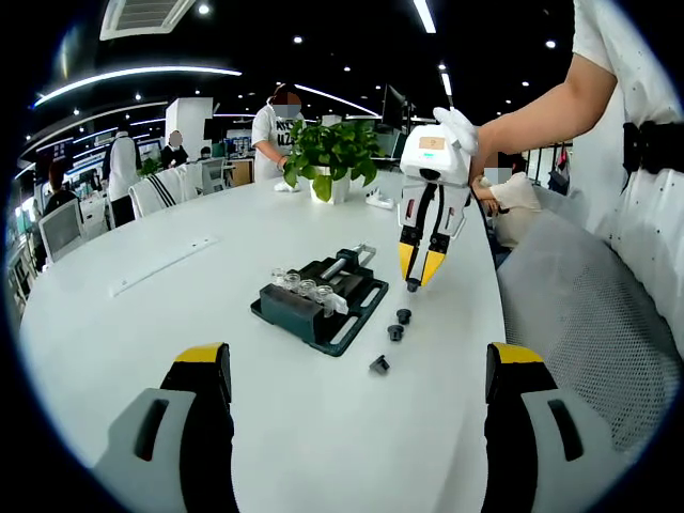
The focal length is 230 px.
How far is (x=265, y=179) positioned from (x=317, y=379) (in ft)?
4.777

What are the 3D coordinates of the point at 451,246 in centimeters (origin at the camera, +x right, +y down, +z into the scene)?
(22.9, -1.1, 49.2)

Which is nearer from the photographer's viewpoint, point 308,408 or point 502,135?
point 308,408

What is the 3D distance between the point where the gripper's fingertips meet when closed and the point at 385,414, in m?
0.094

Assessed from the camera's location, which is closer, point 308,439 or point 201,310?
point 308,439

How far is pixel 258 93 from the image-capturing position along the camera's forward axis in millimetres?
4290

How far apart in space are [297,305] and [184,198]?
0.999 metres

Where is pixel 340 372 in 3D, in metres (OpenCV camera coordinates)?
(-0.012, 0.118, 0.197)

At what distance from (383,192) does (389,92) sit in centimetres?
125.9

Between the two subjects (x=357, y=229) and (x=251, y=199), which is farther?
(x=251, y=199)

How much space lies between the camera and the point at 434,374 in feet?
0.635

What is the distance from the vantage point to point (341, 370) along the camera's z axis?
0.653ft

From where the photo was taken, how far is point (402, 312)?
26.4cm

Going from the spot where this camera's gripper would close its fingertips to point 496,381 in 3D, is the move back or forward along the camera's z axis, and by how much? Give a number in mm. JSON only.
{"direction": "back", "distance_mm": 49}

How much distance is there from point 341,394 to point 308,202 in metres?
0.691

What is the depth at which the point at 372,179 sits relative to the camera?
0.748 m

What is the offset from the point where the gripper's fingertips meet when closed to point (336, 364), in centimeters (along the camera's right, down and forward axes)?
(-2.0, 5.5, 8.9)

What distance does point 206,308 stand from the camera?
0.838 ft

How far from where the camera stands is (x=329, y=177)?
2.220 ft

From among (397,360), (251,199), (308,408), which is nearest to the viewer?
(308,408)

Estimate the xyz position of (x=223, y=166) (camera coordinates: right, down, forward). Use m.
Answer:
(-1.841, -1.208, 2.678)

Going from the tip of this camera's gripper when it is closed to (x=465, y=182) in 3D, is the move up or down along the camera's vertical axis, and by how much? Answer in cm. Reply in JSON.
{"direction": "up", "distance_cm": 13.2}

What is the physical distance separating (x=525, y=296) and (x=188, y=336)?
47.6cm

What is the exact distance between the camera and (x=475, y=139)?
17.3 centimetres

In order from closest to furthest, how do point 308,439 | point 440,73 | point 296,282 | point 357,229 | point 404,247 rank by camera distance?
1. point 308,439
2. point 296,282
3. point 404,247
4. point 357,229
5. point 440,73

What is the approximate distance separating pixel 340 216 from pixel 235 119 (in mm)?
6462

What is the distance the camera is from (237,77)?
3.319m
